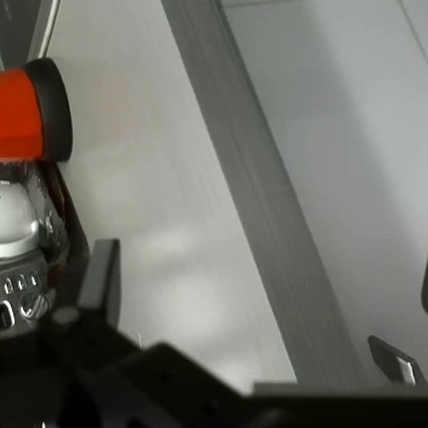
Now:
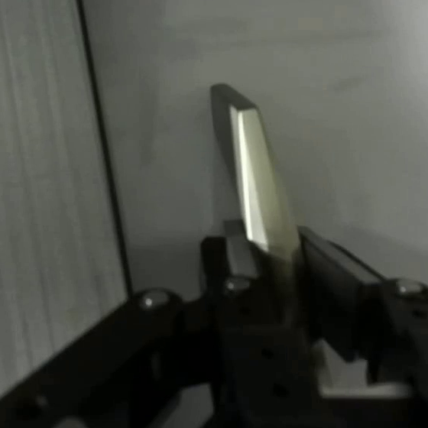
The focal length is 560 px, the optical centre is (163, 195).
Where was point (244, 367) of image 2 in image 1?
on the gripper
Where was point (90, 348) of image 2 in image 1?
on the gripper
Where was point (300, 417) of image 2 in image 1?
on the gripper
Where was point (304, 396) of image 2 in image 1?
on the gripper
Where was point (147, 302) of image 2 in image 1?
on the gripper
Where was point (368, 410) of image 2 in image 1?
on the gripper
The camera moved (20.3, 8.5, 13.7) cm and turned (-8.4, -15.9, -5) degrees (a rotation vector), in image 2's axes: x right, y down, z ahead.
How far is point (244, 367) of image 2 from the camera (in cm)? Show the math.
Match in image 1: it moves with the camera, so can't triangulate
Depth ≈ 9.4 cm
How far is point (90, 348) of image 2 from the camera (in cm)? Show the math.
Match in image 1: it moves with the camera, so can't triangulate
Depth ≈ 10.4 cm
